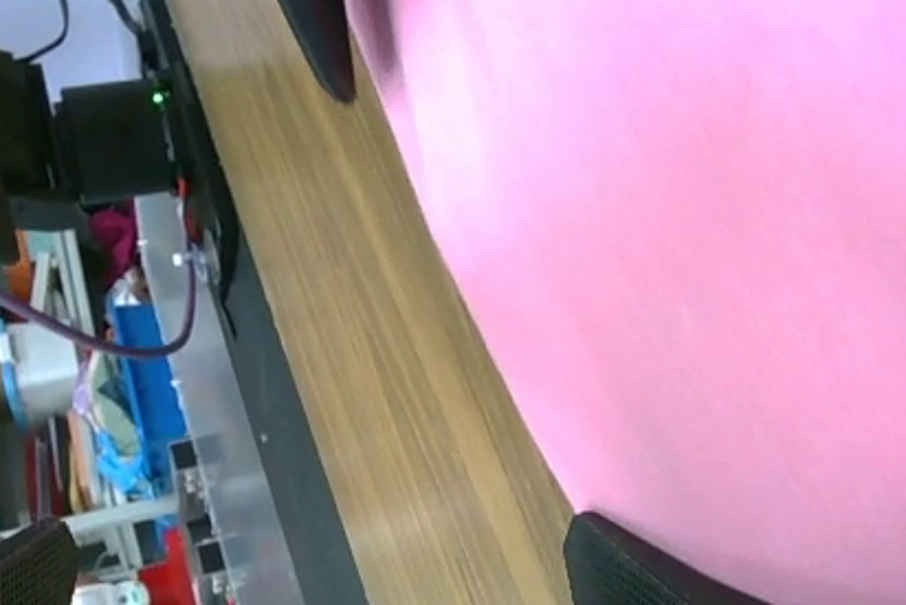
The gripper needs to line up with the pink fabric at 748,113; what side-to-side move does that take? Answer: 4.8 cm to the right
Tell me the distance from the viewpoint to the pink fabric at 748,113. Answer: 9.2 cm
